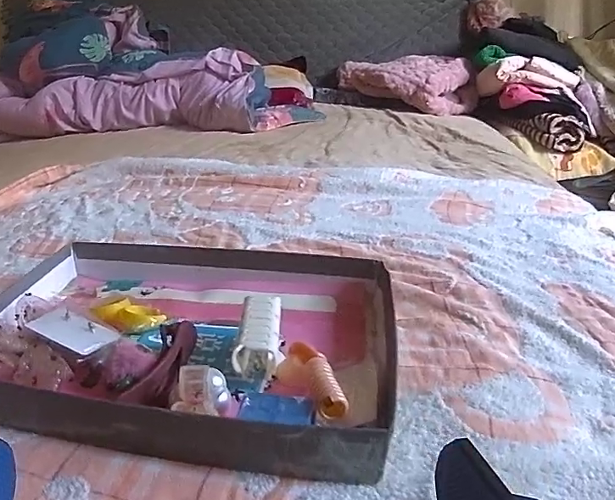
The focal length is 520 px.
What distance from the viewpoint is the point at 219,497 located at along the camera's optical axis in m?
0.25

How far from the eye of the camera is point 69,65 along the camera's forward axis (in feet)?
4.55

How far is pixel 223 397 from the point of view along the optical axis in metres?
0.29

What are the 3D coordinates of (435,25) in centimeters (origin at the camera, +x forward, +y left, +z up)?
(195.6, -54.6, 91.4)

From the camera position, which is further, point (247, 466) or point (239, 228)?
point (239, 228)

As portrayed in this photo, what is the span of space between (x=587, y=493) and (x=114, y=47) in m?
1.71

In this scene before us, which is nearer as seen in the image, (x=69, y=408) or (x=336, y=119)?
(x=69, y=408)

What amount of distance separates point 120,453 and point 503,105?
5.526 ft

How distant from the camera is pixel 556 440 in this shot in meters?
0.29

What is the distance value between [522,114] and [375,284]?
1.39 m

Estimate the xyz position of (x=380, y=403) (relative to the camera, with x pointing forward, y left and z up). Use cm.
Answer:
(28.8, -4.3, -8.6)

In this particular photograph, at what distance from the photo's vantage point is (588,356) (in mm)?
380

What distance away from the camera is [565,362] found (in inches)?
14.66

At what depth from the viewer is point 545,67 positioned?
5.028ft

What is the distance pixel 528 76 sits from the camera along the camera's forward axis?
1.53m

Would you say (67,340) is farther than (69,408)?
Yes

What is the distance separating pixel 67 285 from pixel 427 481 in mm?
374

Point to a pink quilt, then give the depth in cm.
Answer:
(103, 98), 140.4 cm
